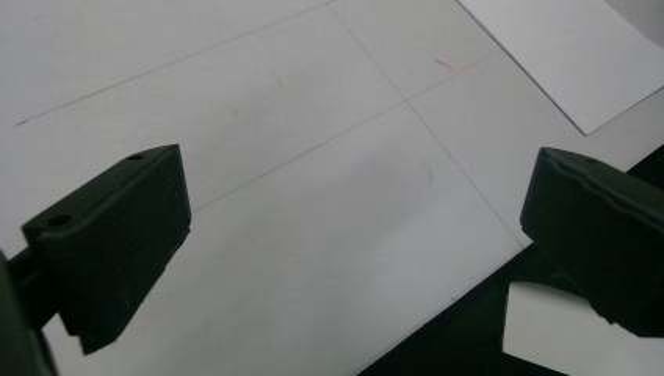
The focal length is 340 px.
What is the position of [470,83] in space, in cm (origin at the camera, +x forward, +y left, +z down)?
(21.7, -8.9, -6.7)

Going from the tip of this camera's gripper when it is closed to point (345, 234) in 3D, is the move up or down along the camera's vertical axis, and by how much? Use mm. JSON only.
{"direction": "down", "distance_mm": 28}

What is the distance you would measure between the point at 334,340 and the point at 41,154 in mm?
174

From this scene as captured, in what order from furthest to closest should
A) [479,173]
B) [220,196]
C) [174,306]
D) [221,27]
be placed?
[221,27] → [479,173] → [220,196] → [174,306]

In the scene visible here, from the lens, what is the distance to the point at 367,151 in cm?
19.2

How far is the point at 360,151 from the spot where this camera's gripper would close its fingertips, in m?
0.086

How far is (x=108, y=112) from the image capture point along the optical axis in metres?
0.185

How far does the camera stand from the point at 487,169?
0.640 ft

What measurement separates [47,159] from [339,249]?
0.155 metres

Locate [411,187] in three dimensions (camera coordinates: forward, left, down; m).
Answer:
(0.186, -0.043, -0.001)

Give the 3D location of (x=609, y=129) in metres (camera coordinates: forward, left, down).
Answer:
(0.215, -0.177, -0.038)

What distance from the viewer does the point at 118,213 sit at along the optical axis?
6.3 cm

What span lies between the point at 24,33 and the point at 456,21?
27.1cm

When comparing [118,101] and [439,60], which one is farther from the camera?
[439,60]

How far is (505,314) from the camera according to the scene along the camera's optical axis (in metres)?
0.165

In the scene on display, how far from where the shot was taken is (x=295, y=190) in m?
0.179

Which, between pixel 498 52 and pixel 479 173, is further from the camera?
pixel 498 52

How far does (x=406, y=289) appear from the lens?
0.166 meters

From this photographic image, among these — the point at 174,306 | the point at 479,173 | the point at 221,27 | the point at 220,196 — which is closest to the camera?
the point at 174,306

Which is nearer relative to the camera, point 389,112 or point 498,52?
point 389,112

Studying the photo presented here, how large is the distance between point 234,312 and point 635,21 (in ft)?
1.107

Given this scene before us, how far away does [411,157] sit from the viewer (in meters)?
0.193

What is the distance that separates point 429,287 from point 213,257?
0.106 metres

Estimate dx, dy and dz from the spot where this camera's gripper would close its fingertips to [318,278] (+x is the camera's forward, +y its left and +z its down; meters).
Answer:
(0.056, 0.011, 0.048)

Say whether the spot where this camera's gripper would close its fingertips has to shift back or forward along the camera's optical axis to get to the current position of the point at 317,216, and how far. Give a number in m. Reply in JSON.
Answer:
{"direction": "forward", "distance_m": 0.067}

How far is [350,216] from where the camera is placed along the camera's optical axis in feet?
0.580
